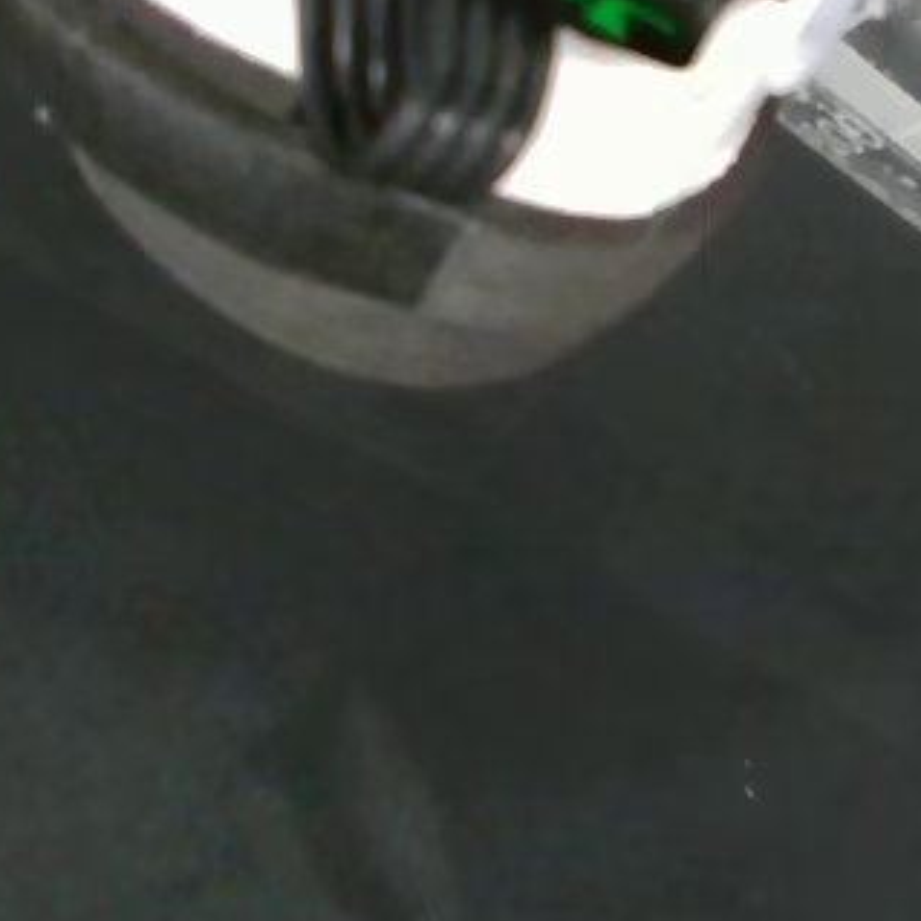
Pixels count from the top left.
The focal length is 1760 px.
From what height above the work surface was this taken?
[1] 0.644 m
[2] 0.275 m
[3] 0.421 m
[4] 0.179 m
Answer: 2
